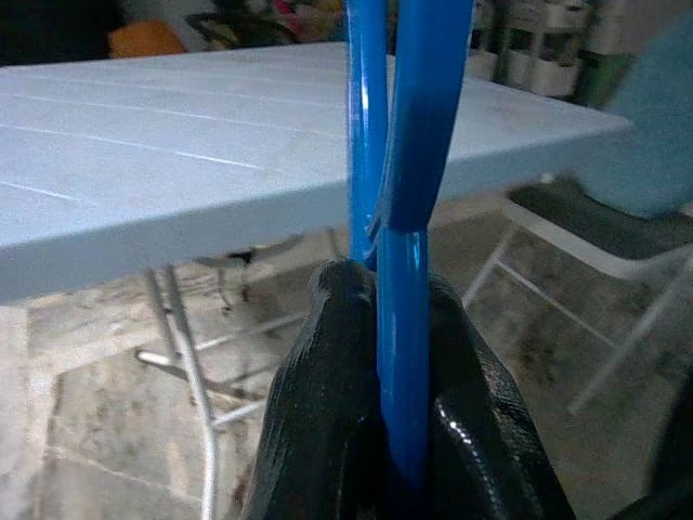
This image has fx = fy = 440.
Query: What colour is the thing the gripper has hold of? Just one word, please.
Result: Blue
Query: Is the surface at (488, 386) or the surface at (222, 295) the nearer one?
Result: the surface at (488, 386)
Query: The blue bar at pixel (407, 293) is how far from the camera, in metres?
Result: 0.060 meters
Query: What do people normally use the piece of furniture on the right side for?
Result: It is a chair, normally used for sitting on.
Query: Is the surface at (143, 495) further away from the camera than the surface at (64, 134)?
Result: yep
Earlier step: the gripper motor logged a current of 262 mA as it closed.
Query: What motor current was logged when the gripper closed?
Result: 262 mA
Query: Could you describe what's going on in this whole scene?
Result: A dark gripper is close to the camera with a glossy blue object between its fingers, in front of a pale table with metal legs. A chair stands to the right on a worn, stained floor. Assorted items and shelving are blurred in the dim background.
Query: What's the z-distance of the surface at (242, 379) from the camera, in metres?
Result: 1.045 meters
